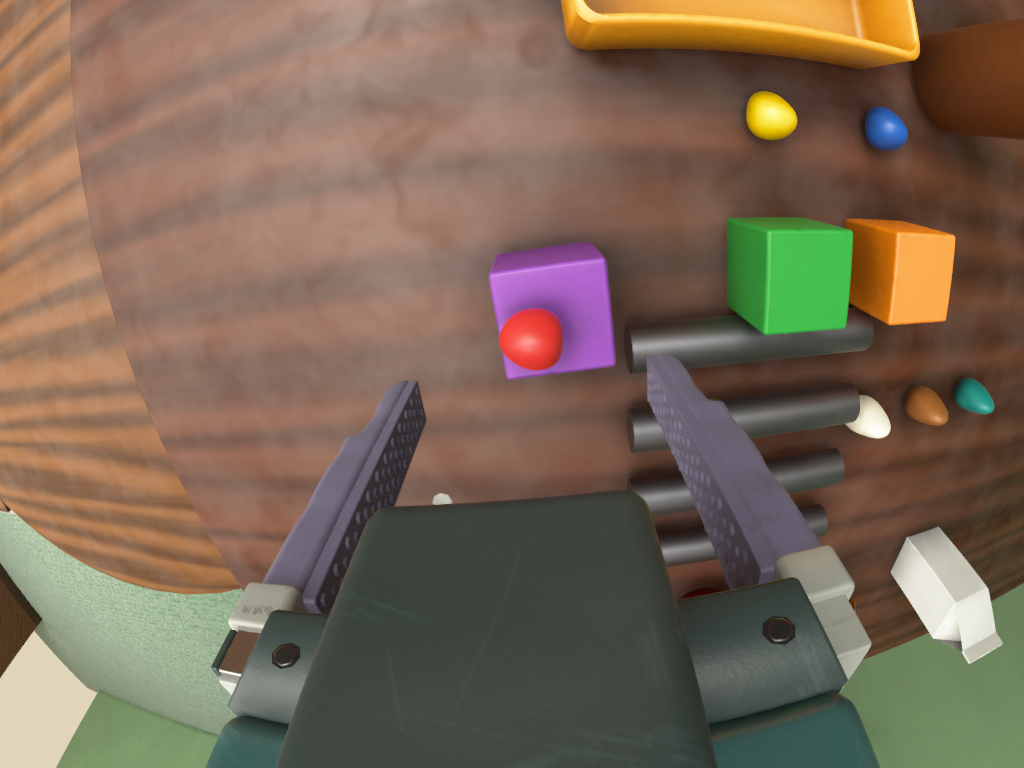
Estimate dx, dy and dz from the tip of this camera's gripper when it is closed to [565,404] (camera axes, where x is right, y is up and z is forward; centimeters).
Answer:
(2.3, -1.0, 10.7)

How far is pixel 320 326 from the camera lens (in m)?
0.260

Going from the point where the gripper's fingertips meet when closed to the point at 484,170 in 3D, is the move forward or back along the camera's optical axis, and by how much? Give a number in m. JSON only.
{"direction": "forward", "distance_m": 0.053}

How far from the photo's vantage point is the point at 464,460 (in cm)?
29.4

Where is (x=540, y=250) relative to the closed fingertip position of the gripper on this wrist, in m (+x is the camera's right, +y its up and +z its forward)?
(0.006, 0.067, 0.060)

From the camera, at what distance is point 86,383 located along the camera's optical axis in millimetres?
335

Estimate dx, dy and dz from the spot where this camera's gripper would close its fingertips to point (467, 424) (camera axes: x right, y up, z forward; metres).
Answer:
(-0.034, -0.022, 0.115)

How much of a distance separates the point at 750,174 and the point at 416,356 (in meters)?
0.210

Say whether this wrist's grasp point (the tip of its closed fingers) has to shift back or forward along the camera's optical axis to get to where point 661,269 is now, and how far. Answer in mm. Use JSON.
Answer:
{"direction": "forward", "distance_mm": 71}

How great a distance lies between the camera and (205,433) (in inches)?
11.66

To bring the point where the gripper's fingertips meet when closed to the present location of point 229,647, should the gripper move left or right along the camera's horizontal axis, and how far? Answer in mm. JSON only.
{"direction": "left", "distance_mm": 57}

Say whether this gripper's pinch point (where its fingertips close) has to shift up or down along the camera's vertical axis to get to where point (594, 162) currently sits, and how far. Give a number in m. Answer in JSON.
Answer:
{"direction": "up", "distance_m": 0.112}

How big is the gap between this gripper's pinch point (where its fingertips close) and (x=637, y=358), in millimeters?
87

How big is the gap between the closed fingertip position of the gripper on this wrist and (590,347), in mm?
50

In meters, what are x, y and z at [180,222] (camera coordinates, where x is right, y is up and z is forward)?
(-0.203, 0.099, 0.233)

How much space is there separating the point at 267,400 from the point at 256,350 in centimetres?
3.5

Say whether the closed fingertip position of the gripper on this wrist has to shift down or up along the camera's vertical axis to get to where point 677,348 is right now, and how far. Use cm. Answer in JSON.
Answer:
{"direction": "up", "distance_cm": 2.0}

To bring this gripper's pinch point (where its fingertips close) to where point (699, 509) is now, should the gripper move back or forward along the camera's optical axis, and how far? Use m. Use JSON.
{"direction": "back", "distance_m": 0.059}

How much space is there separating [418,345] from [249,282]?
0.363ft

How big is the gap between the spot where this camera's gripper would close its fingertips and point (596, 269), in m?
0.061
